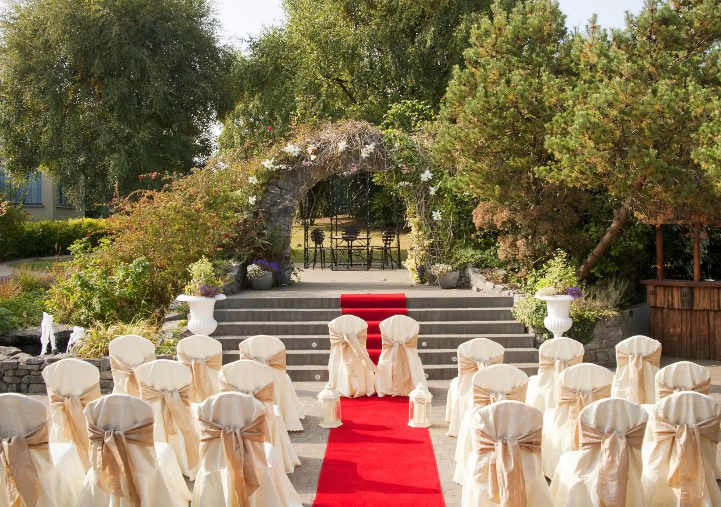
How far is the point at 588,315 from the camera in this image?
986 centimetres

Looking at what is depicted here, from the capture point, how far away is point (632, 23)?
9367mm

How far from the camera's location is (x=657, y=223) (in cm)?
1003

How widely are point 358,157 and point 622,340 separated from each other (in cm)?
563

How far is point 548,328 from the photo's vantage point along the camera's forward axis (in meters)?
9.59

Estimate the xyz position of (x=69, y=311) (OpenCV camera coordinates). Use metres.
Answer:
(-4.38, 0.87, 10.65)

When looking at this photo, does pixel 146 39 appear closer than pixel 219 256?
No

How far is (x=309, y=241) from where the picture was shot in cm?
2238

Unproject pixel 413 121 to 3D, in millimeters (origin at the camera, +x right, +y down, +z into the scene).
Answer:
(1044, -2621, 14062)

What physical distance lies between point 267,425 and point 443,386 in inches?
156

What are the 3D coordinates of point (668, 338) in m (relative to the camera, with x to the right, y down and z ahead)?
(4.65, 1.28, 10.66)

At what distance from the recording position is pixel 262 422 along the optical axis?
185 inches

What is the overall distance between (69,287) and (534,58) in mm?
7824

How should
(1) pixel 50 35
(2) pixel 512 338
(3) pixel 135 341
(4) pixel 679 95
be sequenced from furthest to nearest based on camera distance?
(1) pixel 50 35, (2) pixel 512 338, (4) pixel 679 95, (3) pixel 135 341

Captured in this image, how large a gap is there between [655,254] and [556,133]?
12.4ft

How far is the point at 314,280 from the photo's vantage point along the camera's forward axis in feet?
45.8

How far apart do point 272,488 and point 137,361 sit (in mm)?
2441

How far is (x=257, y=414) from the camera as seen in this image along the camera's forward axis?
4684mm

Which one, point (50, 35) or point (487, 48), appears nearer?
point (487, 48)

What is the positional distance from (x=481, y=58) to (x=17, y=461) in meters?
8.84

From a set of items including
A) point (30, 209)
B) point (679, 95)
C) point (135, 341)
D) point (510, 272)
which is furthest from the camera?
point (30, 209)

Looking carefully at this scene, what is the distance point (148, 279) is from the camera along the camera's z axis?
11125 millimetres
